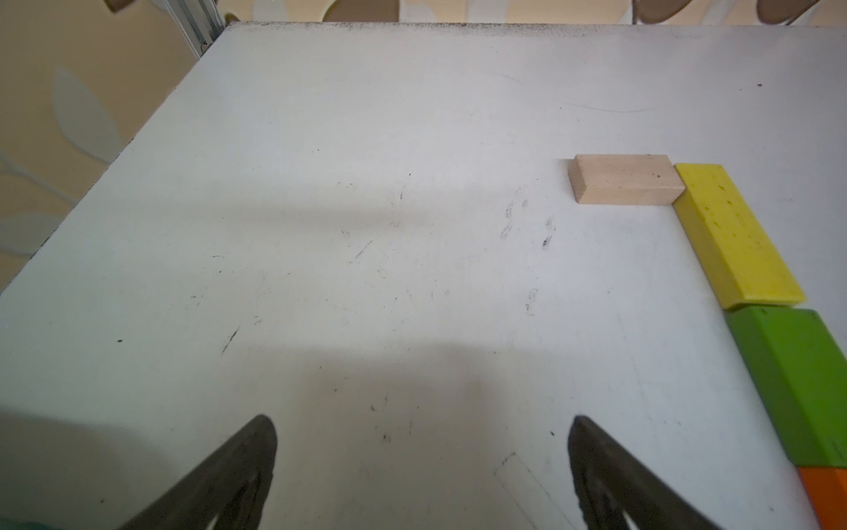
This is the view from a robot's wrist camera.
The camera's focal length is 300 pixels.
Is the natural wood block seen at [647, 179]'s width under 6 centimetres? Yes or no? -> Yes
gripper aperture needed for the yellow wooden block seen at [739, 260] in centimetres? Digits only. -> 3.8
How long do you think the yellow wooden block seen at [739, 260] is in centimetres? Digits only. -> 9.0
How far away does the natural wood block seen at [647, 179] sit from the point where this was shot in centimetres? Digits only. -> 18.1
